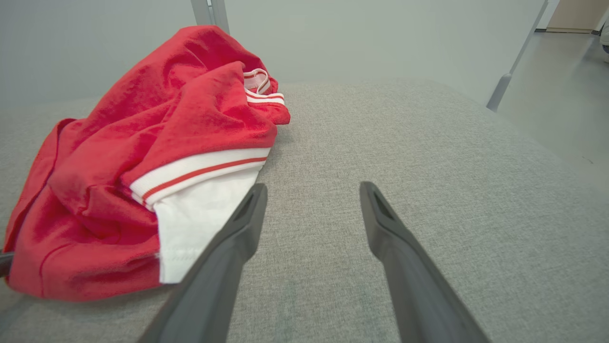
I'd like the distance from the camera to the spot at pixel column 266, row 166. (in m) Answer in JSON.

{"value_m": 0.225}

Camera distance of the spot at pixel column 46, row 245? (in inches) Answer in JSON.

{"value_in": 5.0}

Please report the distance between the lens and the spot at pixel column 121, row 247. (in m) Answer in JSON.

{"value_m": 0.130}

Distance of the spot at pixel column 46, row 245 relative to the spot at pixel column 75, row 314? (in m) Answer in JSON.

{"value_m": 0.047}

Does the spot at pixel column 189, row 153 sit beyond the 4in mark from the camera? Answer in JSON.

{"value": true}

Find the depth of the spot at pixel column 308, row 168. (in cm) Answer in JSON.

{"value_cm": 22.5}

